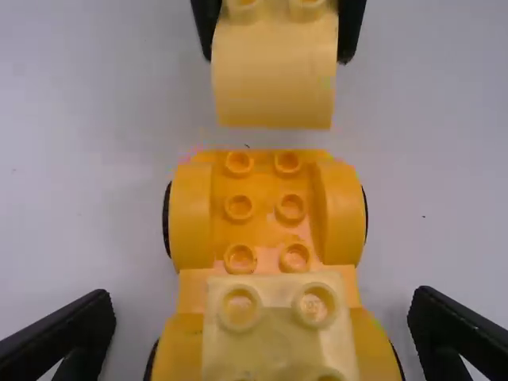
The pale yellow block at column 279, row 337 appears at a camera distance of 6.4 cm.
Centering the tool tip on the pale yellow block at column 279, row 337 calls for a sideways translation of 0.3 cm right.
